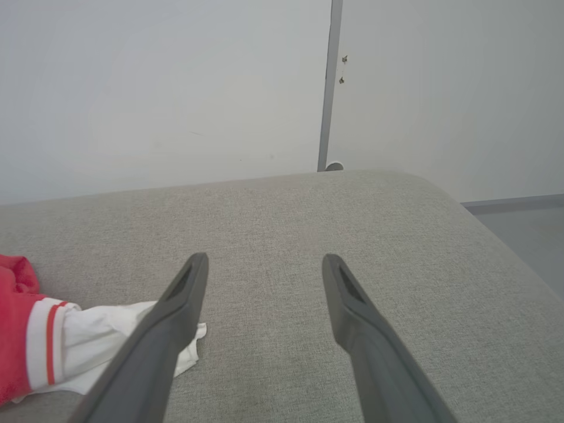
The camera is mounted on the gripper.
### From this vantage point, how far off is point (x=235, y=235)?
Roughly 31.7 cm from the viewpoint.

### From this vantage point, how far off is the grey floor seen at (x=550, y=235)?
Roughly 96.2 cm from the viewpoint.

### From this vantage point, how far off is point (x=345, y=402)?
Roughly 19.9 cm from the viewpoint.

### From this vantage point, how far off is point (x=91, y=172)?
Roughly 53.8 cm from the viewpoint.

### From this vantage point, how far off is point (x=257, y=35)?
Roughly 47.3 cm from the viewpoint.

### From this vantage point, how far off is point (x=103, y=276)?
Roughly 26.5 cm from the viewpoint.

